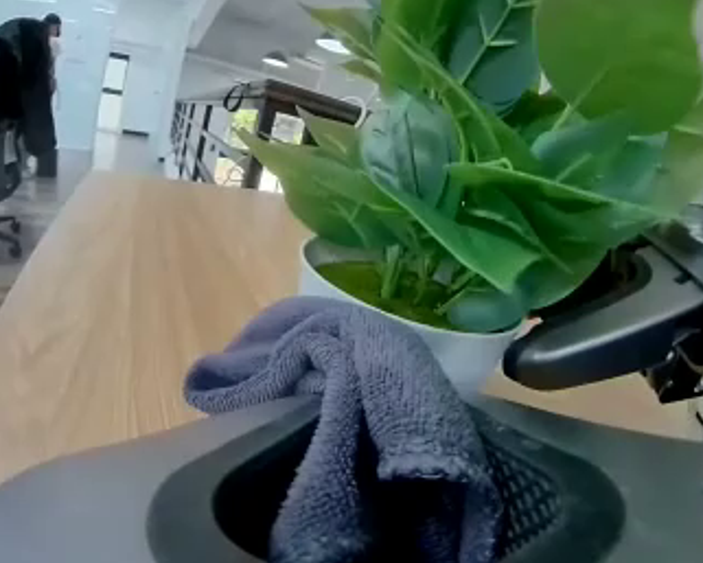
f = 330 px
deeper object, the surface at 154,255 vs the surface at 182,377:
the surface at 154,255
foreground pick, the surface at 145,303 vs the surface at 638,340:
the surface at 638,340
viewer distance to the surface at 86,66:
2930 mm
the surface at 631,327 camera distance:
117 mm
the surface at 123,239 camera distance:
354 mm
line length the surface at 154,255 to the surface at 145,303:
101 mm
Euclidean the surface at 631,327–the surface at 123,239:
463 mm
